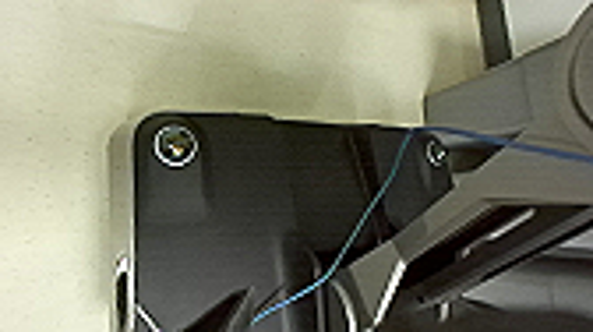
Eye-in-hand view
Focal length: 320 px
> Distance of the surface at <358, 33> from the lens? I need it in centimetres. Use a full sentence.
The camera is separated from the surface at <358, 33> by 104.8 centimetres.
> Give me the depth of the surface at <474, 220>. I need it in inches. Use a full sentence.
Seen from the camera, the surface at <474, 220> lies at a depth of 11.5 inches.
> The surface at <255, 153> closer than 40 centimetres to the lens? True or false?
False
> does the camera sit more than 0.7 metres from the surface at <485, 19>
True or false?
True
